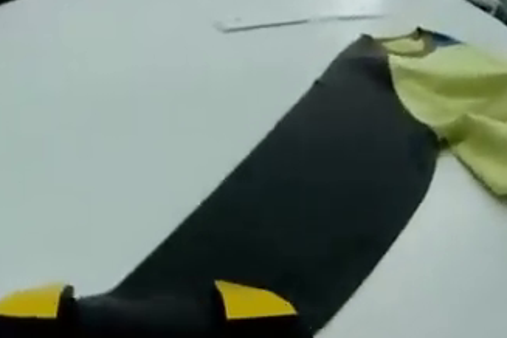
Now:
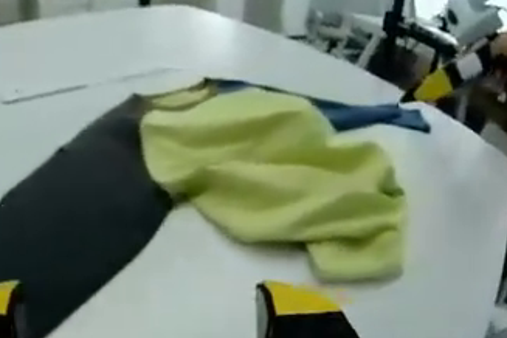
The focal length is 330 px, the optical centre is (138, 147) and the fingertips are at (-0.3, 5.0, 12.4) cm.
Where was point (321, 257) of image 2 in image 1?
out of view
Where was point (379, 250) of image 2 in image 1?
out of view
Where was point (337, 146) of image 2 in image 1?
out of view
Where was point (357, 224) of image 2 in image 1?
out of view
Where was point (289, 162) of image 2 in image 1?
out of view
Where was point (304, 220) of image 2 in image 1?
out of view
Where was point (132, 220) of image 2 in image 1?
[408, 160]
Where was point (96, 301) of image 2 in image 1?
[403, 240]
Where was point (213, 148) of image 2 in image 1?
[458, 98]
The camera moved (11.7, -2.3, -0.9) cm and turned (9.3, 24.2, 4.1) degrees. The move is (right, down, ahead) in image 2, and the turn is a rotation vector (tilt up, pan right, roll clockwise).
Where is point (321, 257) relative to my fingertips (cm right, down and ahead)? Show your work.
Match in image 1: out of view, so can't triangulate
Depth by eye ≈ 21.2 cm
Right of the camera ≈ 13.8 cm
Down from the camera ≈ 8.3 cm
Offset = (right, down, depth) - fingertips = (13.8, 8.3, 21.2) - (-0.3, 5.0, 12.4) = (14.1, 3.3, 8.8) cm
Is that point where the fingertips would close? no
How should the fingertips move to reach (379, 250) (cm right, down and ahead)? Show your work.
Match in image 1: out of view, so can't triangulate
Depth by eye ≈ 20.0 cm
Right of the camera ≈ 18.9 cm
Down from the camera ≈ 8.1 cm
Offset = (right, down, depth) - fingertips = (18.9, 8.1, 20.0) - (-0.3, 5.0, 12.4) = (19.2, 3.1, 7.6) cm
Is that point where the fingertips would close? no
